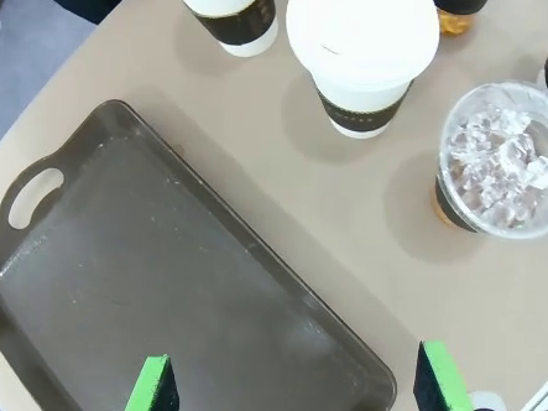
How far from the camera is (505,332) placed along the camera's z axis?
352 millimetres

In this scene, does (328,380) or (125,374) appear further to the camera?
(125,374)

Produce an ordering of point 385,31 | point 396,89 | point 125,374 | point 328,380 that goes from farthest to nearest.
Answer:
point 125,374
point 328,380
point 396,89
point 385,31

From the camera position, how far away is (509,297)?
14.00 inches

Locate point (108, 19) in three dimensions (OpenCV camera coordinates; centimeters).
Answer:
(-18.5, -21.6, 45.9)

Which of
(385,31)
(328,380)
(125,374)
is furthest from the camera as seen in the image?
(125,374)

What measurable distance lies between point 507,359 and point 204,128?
35.5 cm

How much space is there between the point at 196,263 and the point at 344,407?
0.189m

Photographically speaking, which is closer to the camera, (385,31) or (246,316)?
(385,31)

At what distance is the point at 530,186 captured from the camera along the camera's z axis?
22.7cm

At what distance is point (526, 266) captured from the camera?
13.98 inches

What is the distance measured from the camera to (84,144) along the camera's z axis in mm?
425

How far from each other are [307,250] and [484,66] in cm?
24.4

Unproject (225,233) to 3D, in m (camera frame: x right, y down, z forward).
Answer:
(-0.043, 0.025, 0.404)

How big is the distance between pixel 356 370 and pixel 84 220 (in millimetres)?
302

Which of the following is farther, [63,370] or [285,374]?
[63,370]

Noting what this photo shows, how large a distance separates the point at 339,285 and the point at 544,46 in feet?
1.034

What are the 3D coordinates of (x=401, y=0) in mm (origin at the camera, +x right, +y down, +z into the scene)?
(75, -116, 231)

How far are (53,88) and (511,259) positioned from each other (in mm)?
507

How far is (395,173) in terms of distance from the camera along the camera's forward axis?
386mm

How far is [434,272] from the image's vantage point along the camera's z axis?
0.370m

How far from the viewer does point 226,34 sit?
0.369m

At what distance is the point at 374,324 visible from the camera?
0.373 metres
